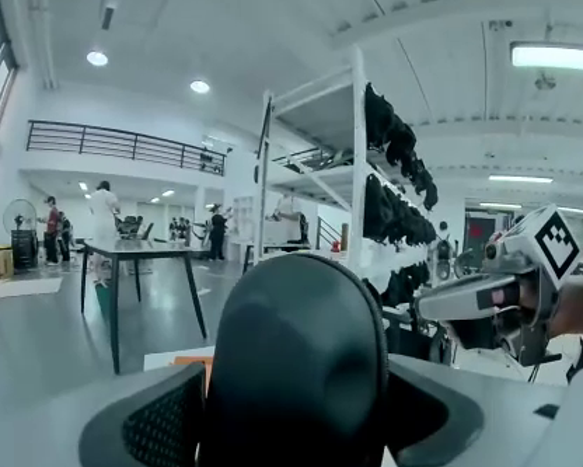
[request] What's the distance between the case located at x=295, y=428 and the surface at x=213, y=232, in centimetres?
[reply] 532 cm
[request] the depth at the case located at x=295, y=428, in centimetres?
[reply] 7 cm
[request] What's the range from the camera to the surface at x=181, y=317, in centimetres?
[reply] 185 cm
[request] I'd like the distance from the camera to the surface at x=213, y=232. Answer in centimetres.
[reply] 503 cm
[request] how far away is the surface at x=327, y=216 from the camera in this shot
Answer in centimetres.
[reply] 565 cm
[request] Going by depth from the camera, is the surface at x=397, y=328 the nearer one relative to the surface at x=142, y=110?
[reply] Yes
[request] Which is more close to camera, the surface at x=344, y=117 or the surface at x=231, y=279?
[reply] The surface at x=344, y=117
